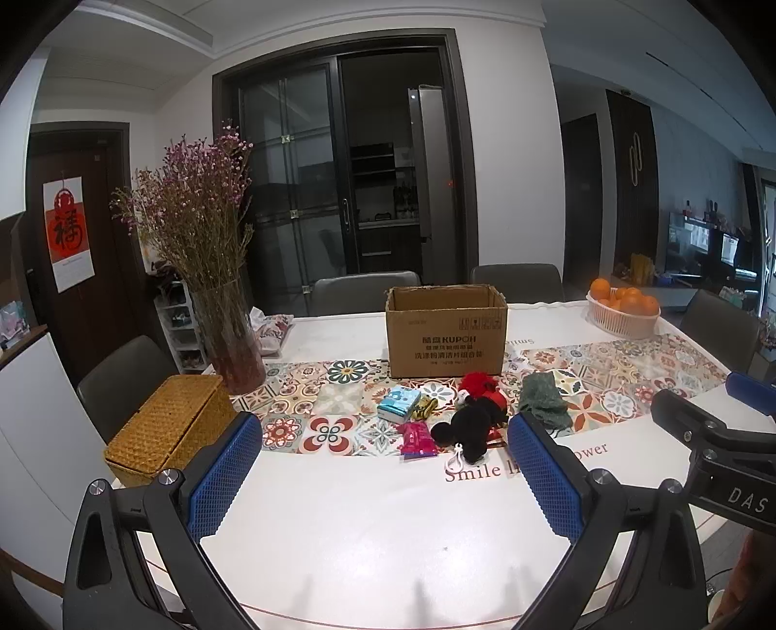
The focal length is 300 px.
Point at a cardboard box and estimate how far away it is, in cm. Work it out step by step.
Pixel: (443, 331)
Endpoints: (387, 332), (506, 329)
Size in the image = √((506 − 387)² + (332 − 329)²) = 119 px
True size ≈ 22.9 cm
Depth = focal length × true size ÷ size in the image = 300 × 22.9 ÷ 119 = 57.7 cm
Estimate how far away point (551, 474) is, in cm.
7.3
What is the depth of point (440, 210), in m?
1.794
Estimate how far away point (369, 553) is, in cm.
28.2
